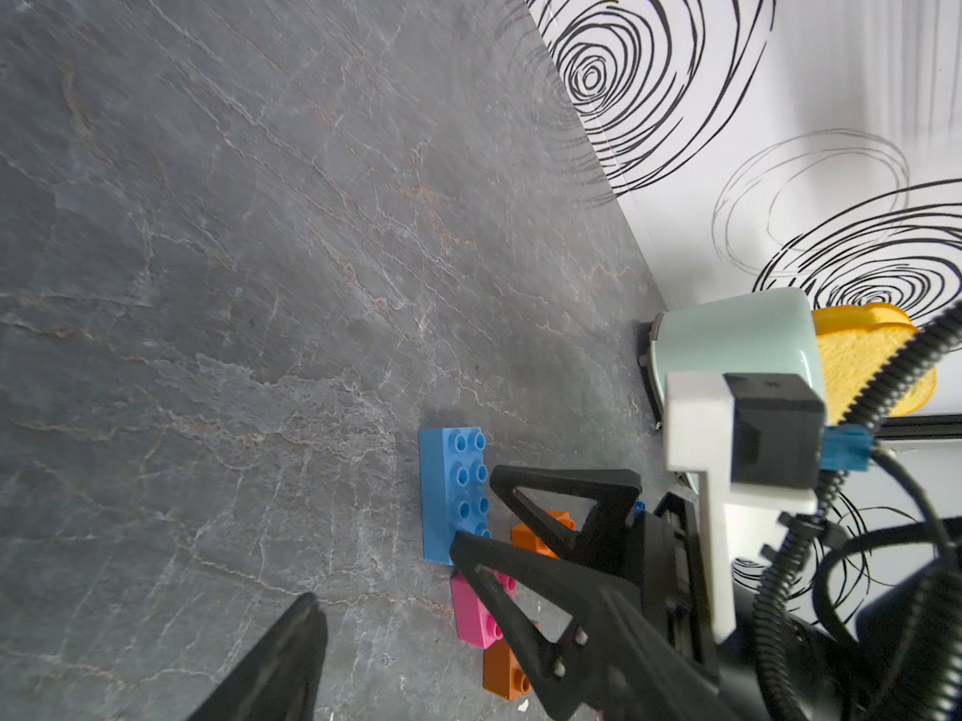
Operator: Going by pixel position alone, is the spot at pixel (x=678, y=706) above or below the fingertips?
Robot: Below
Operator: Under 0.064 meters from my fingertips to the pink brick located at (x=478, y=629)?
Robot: No
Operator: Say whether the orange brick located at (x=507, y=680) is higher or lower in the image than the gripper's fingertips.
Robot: Lower
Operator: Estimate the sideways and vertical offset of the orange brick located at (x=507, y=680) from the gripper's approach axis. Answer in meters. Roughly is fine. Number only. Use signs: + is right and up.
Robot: [0.03, -0.16]
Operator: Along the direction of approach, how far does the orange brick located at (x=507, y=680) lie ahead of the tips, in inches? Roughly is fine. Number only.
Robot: 3
